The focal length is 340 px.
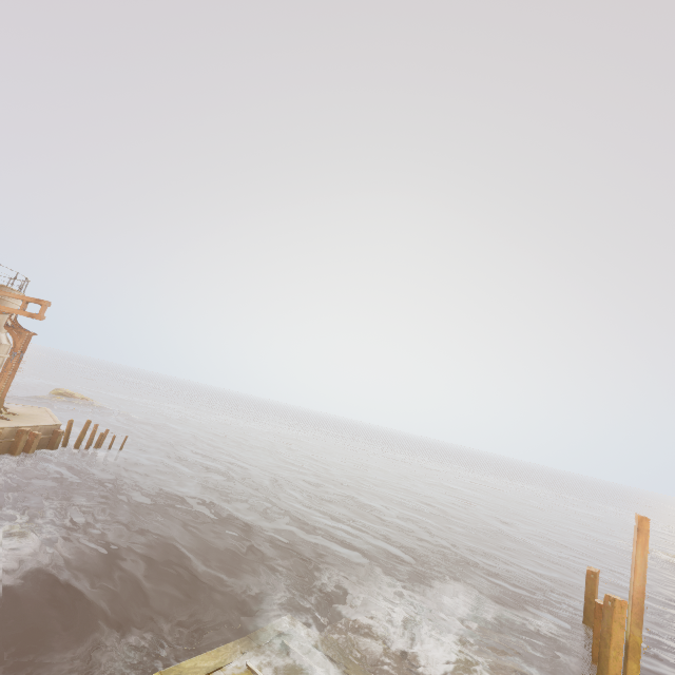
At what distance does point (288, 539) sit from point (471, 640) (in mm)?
9384

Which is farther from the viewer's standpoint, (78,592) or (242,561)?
(242,561)

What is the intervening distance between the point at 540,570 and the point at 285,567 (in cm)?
1891

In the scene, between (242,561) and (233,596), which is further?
(242,561)

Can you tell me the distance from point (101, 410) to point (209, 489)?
94.1ft

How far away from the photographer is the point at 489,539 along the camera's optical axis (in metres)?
27.7

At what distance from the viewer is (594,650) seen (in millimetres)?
10922

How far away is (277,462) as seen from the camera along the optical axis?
3934cm

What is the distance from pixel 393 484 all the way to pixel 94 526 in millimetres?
35437

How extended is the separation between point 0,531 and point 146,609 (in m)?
6.44

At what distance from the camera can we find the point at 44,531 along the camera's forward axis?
43.2 feet

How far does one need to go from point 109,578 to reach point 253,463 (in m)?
25.0

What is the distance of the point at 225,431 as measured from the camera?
181ft

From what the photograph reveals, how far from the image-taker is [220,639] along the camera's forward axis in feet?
31.9

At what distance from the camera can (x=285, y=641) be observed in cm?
914

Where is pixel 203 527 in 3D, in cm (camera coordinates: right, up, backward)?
(-672, -951, -1686)

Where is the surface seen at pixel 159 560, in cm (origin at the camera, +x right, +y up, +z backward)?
(-686, -861, -1302)

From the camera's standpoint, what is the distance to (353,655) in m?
9.49

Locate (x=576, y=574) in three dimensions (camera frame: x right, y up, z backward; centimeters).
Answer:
(1692, -1677, -2391)

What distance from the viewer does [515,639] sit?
13.5 meters

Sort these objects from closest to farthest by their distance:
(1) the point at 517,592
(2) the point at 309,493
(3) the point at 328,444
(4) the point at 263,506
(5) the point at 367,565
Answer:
(5) the point at 367,565 < (1) the point at 517,592 < (4) the point at 263,506 < (2) the point at 309,493 < (3) the point at 328,444

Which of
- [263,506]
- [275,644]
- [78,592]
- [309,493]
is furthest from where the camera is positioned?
[309,493]

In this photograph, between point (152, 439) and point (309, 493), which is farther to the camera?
point (152, 439)
